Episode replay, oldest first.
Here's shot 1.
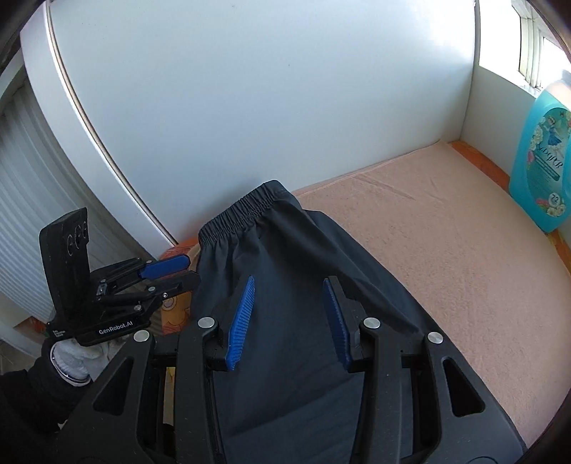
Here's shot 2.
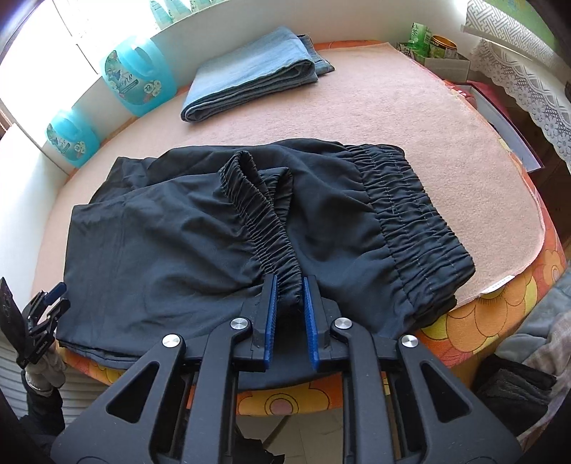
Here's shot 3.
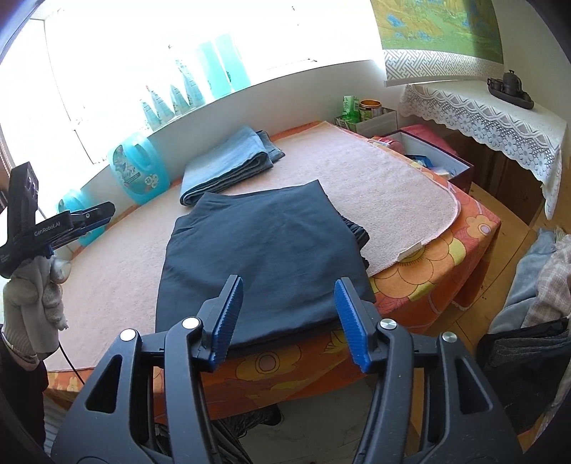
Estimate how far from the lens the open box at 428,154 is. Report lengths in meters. Roughly 0.522 metres
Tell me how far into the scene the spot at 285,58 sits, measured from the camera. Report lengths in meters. Roughly 0.606 metres
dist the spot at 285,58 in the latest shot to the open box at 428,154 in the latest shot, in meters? Roughly 0.569 metres
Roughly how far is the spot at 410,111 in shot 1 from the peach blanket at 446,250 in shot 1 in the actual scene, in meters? Roughly 0.195 metres
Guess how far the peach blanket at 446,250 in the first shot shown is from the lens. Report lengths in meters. Roughly 0.184 metres
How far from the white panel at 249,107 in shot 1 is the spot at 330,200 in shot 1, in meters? Roughly 0.137 metres
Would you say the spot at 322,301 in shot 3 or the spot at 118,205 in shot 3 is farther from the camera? The spot at 118,205 in shot 3
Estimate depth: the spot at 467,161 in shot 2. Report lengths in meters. Roughly 0.171 metres
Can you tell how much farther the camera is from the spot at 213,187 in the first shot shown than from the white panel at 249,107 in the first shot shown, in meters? Roughly 0.045 metres
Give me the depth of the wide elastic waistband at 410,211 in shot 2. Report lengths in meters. Roughly 0.133 metres
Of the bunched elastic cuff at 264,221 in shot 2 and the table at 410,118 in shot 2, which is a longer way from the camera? The table
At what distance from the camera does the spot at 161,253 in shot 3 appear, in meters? Roughly 0.364 metres
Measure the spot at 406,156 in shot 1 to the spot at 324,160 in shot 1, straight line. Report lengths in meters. Roughly 0.147 metres
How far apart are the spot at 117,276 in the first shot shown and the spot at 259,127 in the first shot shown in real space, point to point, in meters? Roughly 0.202 metres
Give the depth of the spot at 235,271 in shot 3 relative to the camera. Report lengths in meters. Roughly 0.231 metres
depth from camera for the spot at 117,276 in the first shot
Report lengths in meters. Roughly 0.162 metres
